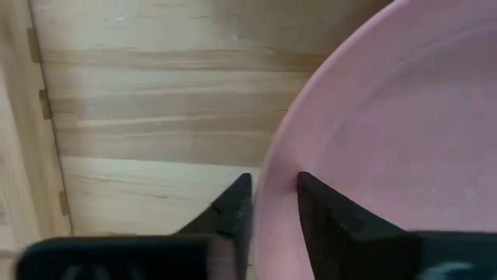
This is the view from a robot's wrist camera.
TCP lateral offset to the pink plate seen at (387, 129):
4 centimetres right
